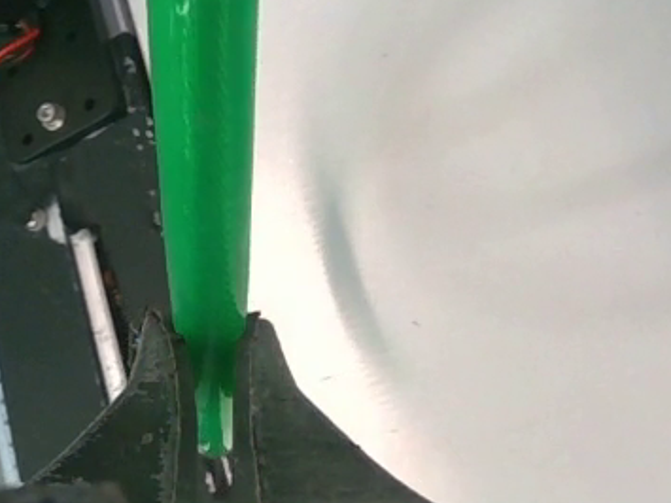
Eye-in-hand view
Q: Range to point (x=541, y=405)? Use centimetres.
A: 31.1
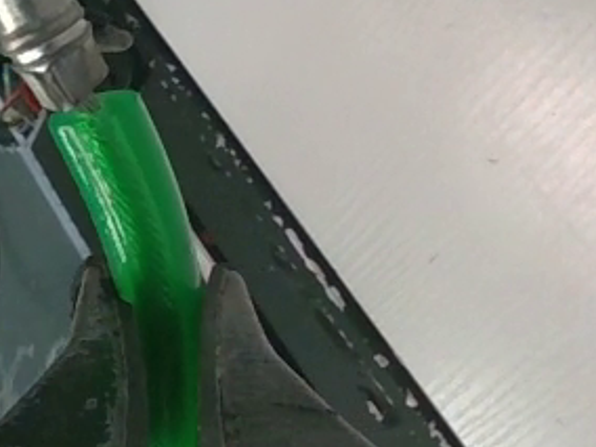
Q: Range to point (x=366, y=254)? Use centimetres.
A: 34.6
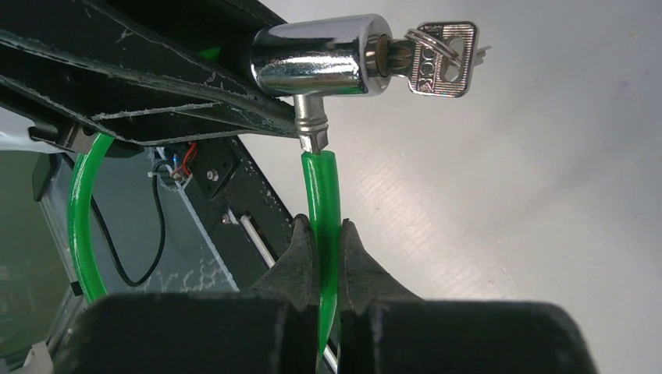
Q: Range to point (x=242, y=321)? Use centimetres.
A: 3.2
